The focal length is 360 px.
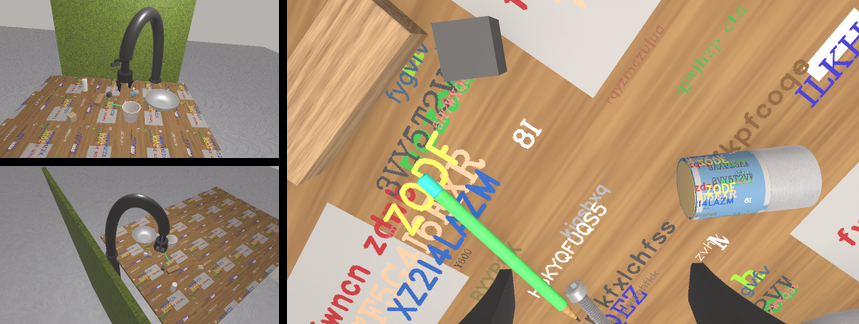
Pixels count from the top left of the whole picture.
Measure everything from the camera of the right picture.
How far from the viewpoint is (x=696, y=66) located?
0.18 metres

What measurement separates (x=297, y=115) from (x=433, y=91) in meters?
0.06

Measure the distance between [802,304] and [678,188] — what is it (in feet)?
0.41

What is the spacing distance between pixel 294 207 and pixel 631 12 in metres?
0.21

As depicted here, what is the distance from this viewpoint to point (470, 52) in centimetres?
15.6

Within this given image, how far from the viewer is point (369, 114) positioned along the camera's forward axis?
0.617ft

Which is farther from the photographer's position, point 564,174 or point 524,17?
point 564,174

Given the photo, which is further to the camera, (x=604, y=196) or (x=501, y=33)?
(x=604, y=196)

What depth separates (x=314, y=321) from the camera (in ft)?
0.75

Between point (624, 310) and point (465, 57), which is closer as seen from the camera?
point (465, 57)

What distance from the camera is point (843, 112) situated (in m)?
0.19

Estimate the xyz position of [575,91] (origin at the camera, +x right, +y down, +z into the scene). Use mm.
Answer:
(2, -37, 187)

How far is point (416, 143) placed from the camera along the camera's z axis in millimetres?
194

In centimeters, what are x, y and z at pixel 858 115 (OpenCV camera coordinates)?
(15.7, -2.5, 19.5)

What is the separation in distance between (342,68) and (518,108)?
0.08 m

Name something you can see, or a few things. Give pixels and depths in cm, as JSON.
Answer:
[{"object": "battery", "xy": [748, 181], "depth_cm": 17.1}, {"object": "bolt", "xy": [584, 300], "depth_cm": 21.8}, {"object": "pen", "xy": [494, 243], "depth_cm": 20.6}, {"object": "block", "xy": [469, 47], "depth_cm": 15.5}]

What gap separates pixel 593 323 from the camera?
0.770ft

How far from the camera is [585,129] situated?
19.3cm
